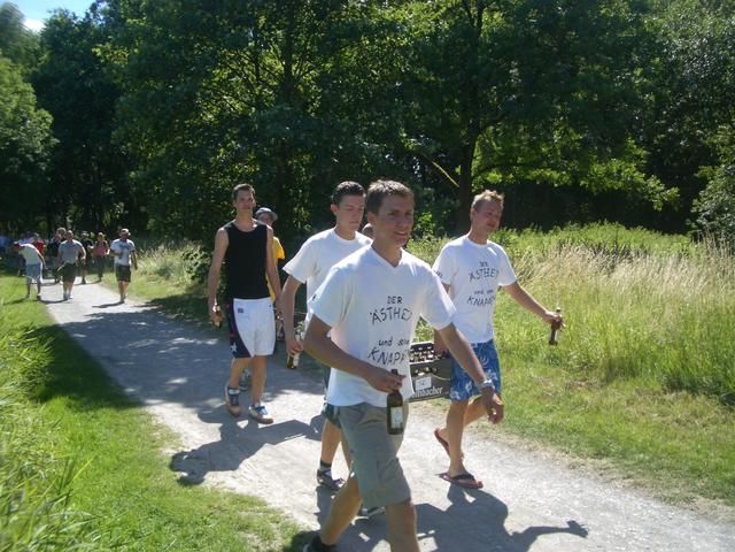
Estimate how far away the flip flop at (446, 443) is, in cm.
485.0
